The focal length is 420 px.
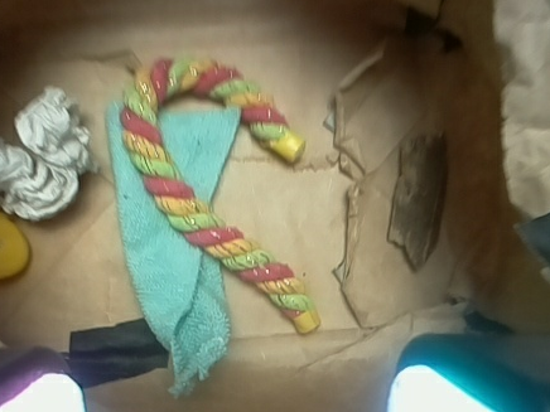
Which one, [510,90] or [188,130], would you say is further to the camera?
[188,130]

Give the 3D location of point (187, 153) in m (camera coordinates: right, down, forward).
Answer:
(-0.043, -0.026, 0.205)

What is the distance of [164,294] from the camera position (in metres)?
0.19

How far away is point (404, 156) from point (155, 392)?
174mm

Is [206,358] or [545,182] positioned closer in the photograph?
[545,182]

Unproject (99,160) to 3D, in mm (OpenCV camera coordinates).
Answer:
(-87, -23, 200)

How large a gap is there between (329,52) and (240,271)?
127mm

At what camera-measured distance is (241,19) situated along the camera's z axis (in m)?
0.22

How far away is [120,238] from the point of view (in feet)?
0.65

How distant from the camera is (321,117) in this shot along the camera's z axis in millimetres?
227

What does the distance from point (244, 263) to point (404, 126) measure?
11.3 cm

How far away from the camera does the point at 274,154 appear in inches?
8.68

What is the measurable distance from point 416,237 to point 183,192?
12.2 centimetres

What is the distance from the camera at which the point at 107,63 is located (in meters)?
0.21

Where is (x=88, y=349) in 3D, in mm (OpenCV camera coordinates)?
(-89, 70, 188)

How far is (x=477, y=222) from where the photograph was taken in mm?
199

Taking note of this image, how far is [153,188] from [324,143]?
9.4 cm

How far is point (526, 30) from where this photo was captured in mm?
130

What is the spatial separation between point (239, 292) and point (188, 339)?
0.111 ft

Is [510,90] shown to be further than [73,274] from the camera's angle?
No

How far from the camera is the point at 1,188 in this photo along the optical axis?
17.1 cm
